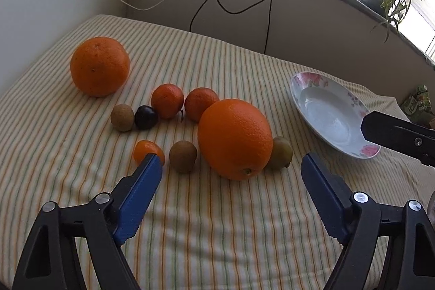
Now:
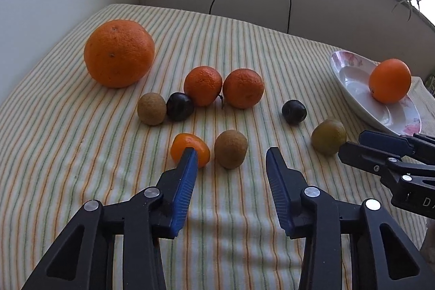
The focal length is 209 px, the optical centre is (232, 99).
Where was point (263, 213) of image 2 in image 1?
[204, 212]
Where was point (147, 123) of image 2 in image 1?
[118, 130]
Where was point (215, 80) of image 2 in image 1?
[176, 97]
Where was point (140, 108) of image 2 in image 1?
[113, 116]
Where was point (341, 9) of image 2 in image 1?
[319, 29]
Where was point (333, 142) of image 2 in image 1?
[279, 158]
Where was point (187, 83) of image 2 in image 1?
[153, 98]
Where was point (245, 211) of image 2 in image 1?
[189, 209]
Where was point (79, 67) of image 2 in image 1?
[65, 75]
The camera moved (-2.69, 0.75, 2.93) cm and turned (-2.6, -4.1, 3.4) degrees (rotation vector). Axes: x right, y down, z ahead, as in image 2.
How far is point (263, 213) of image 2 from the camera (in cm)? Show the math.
In image 1: (204, 212)
Lens distortion: too large to triangulate
Depth ~ 12.6 cm
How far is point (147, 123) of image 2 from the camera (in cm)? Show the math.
In image 1: (118, 130)
Lens distortion: too large to triangulate
Depth ~ 15.6 cm
